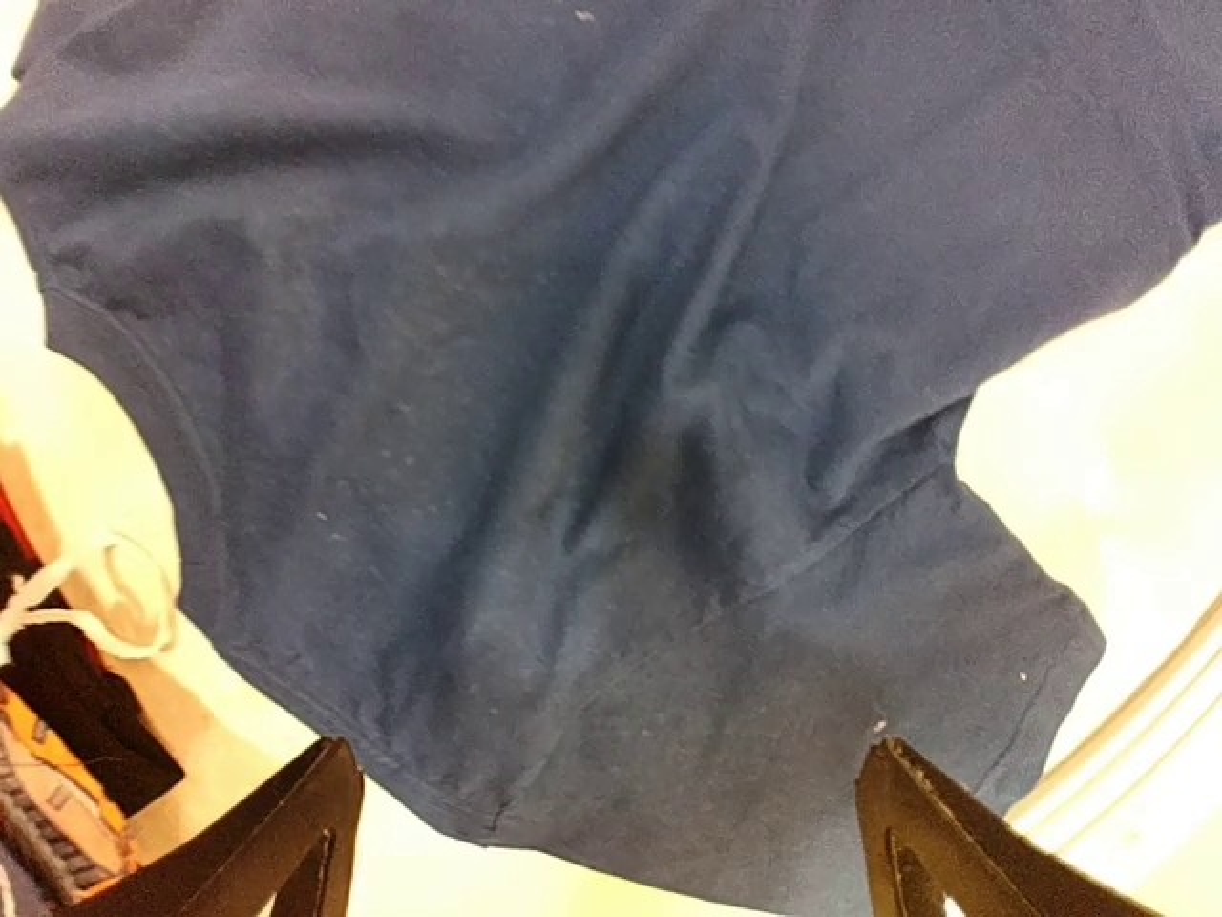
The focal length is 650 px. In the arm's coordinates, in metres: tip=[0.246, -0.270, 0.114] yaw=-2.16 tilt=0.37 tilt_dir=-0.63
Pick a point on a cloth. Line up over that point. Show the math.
Cloth: at (545, 342)
Going straight down, the gripper lands at: (603, 589)
Error right in the image ≈ -0.018 m
Error up in the image ≈ 0.078 m
Image right, in the arm's axes = (cos(yaw), sin(yaw)) = (cos(-2.16), sin(-2.16)) = (-0.556, -0.831)
Image up, in the arm's axes = (-sin(yaw), cos(yaw)) = (0.831, -0.556)
Move = error right × image right + error up × image up = -0.018 × (-0.556, -0.831) + 0.078 × (0.831, -0.556) = (0.075, -0.028) m
Target = tip + move = (0.246, -0.270) + (0.075, -0.028) = (0.321, -0.298) m
Distance to move = √(0.075² + (-0.028)²) = 0.080 m
Lined up before the move (within 0.02 m)? 0.080 ≥ 0.02, so no
